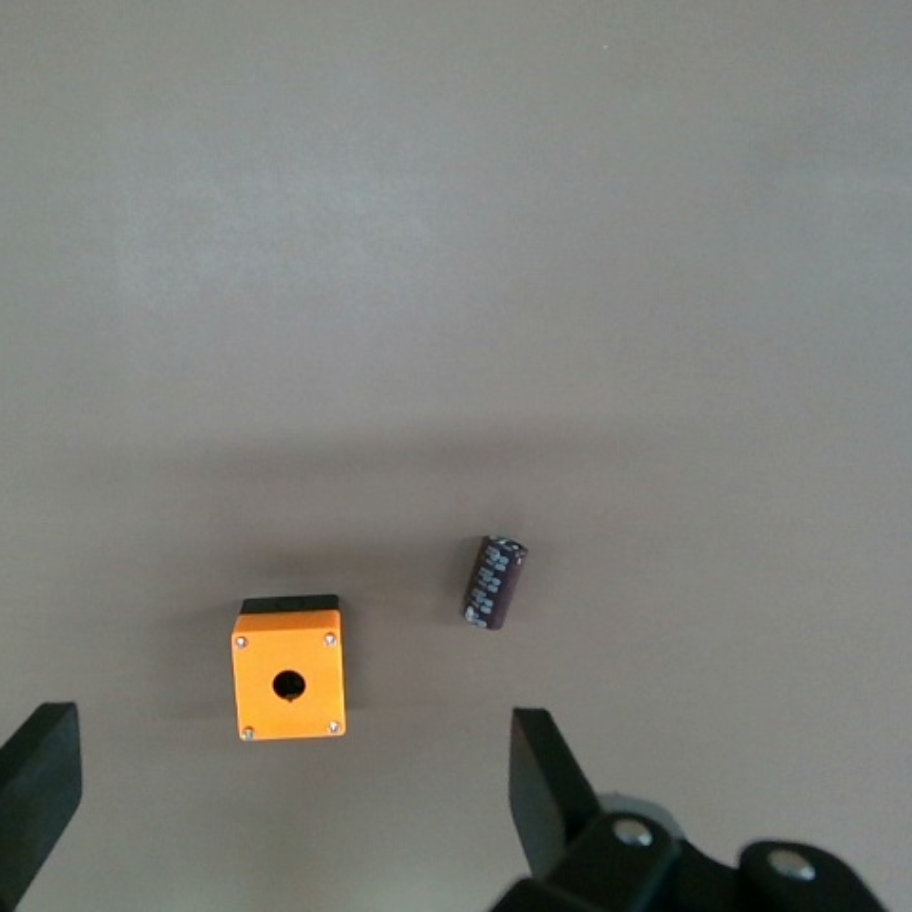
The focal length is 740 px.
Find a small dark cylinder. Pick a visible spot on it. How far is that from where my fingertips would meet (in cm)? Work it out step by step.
Where the fingertips would meet: at (302, 726), depth ≈ 16.4 cm
Small dark cylinder: at (496, 580), depth ≈ 52.4 cm
Forward = object depth - fingertip depth = 52.4 - 16.4 = 36.0 cm
Right of the fingertips ≈ 11.5 cm
Down from the fingertips ≈ 2.7 cm
Straight-line distance = √(forward² + right² + down²) = √(36.0² + 11.5² + 2.7²) = 37.9 cm
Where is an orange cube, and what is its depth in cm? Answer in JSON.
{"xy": [289, 671], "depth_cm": 50.5}
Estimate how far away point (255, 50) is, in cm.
47.1
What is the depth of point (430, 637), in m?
0.552
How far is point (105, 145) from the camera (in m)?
0.479
